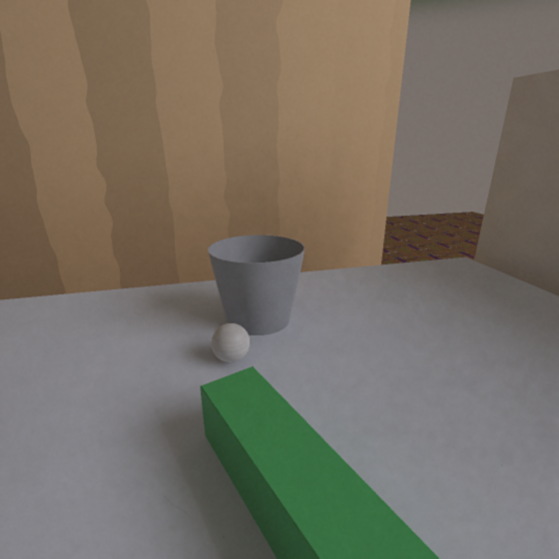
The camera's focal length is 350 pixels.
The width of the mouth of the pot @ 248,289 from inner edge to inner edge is 0.121 m.
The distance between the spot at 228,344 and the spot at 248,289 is 0.072 m.
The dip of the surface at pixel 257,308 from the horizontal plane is 80°.
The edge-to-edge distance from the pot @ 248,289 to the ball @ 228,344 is 0.028 m.
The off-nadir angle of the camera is 68°.
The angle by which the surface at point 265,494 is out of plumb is 0°.
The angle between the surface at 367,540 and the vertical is 90°.
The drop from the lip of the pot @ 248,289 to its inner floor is 0.097 m.
